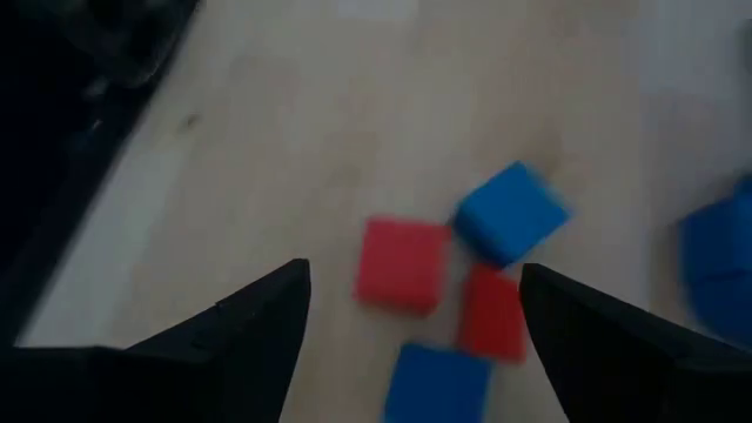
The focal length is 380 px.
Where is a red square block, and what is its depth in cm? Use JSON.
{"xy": [401, 275], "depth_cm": 13.3}
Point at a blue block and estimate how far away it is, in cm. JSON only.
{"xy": [440, 377], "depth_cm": 13.4}
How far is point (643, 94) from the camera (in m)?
0.196
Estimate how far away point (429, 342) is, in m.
0.154
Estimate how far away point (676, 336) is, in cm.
6.4
